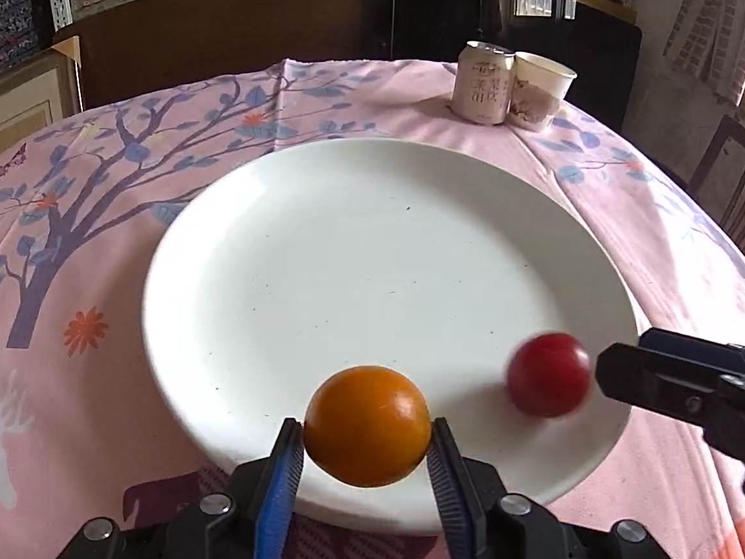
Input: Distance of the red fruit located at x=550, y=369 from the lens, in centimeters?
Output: 15.4 cm
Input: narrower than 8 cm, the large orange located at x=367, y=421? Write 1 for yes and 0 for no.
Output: 1
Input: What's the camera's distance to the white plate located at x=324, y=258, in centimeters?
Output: 22.7 cm
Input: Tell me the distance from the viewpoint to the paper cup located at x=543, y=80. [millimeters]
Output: 335 mm
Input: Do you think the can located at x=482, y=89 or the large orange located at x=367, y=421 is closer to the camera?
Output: the large orange
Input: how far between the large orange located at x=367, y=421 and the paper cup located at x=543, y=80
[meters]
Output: 0.423 m
